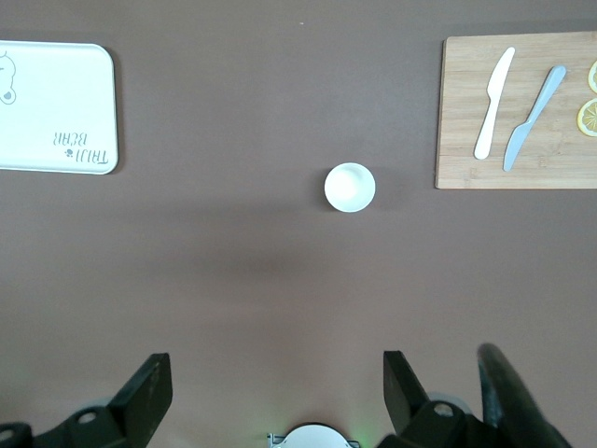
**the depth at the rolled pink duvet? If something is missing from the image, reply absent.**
absent

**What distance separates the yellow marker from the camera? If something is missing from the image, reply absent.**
absent

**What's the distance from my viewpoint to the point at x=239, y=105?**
621 mm.

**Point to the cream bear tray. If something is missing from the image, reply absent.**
x=56, y=104

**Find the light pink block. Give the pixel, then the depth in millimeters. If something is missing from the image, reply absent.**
absent

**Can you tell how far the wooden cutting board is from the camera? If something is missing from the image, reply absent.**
581 mm.

